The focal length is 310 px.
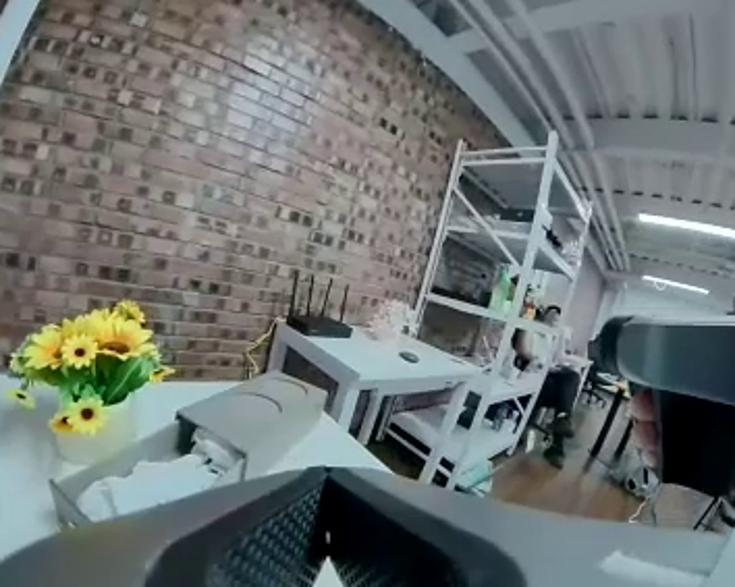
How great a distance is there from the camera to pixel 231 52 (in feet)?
3.19

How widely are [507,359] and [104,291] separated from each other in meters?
2.15

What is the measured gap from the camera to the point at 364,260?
1618 mm

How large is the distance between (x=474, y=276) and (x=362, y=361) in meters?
1.59

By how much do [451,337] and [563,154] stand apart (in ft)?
6.62

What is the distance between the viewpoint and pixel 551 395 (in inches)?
93.21

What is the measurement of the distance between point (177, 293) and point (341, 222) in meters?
0.80

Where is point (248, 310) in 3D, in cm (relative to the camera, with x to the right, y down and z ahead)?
(-49.9, 6.6, 124.6)

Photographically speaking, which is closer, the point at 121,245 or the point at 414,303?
the point at 121,245

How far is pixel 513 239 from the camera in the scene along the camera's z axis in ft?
5.29

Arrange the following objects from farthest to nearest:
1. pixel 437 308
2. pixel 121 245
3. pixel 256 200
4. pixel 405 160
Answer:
pixel 437 308 > pixel 405 160 > pixel 256 200 > pixel 121 245

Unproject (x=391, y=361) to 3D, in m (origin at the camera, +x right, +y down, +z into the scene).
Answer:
(0.094, 0.261, 1.179)

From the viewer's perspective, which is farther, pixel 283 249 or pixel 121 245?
pixel 283 249

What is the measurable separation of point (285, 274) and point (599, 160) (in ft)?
9.77

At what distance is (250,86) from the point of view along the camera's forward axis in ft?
3.45

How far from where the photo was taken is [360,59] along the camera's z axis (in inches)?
52.85

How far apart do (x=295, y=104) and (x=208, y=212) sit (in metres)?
0.59

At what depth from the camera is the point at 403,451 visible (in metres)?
1.86

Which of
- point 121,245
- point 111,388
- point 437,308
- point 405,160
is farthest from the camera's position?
point 437,308

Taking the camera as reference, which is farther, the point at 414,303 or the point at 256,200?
the point at 414,303

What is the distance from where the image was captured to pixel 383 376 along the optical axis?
0.98 m

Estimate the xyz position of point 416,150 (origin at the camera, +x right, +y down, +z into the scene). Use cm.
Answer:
(28.3, -80.6, 170.5)

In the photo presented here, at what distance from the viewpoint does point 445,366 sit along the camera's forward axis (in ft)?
4.46
